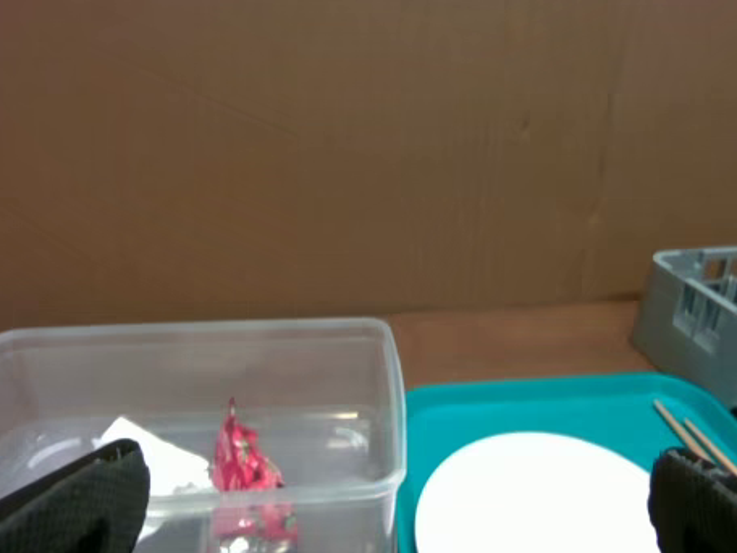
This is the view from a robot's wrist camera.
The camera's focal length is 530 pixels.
Of the pair the point at (x=666, y=92) and the point at (x=33, y=463), the one farther out is the point at (x=666, y=92).
Of the pair the point at (x=610, y=329) and the point at (x=409, y=544), the one farther out is the point at (x=610, y=329).
The Euclidean distance from the point at (x=33, y=463) to the point at (x=666, y=92) measures 713 mm.
The distance from the camera to the point at (x=707, y=154) is 602 mm.
